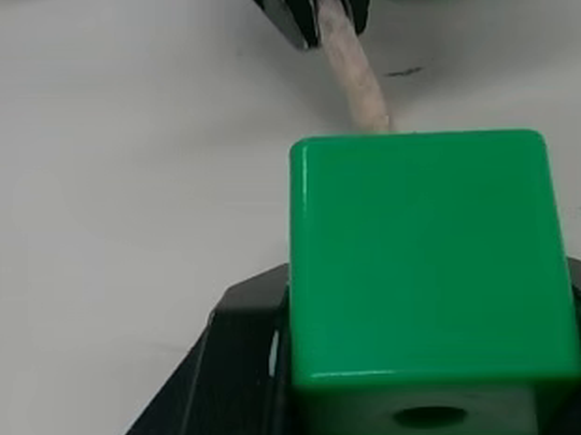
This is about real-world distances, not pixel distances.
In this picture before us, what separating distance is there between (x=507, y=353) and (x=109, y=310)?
0.06m

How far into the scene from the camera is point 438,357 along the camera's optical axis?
67mm

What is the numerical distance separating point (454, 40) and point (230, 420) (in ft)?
0.27

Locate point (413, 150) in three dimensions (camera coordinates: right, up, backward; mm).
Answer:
(13, 7, -74)

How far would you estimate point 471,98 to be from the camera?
116 mm

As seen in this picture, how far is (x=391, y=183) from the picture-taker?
7.3cm

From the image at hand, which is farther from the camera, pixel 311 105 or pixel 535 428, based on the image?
pixel 311 105

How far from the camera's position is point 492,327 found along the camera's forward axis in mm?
67

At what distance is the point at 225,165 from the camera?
4.54 inches

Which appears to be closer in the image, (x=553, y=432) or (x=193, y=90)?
(x=553, y=432)

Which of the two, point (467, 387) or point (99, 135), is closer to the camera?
point (467, 387)

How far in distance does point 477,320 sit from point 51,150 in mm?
81

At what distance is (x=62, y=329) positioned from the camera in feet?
0.34

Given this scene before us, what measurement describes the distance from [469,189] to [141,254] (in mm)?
55

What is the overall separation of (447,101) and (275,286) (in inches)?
1.93

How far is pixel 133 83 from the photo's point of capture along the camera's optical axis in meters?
0.13

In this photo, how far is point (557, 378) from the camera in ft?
0.22

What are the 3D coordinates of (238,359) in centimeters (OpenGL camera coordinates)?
(-0.5, -1.4, -7.2)

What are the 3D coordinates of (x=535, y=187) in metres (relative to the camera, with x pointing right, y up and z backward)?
(0.024, 0.003, -0.071)

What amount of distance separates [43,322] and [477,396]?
6.4cm

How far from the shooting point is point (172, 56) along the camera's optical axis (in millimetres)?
130
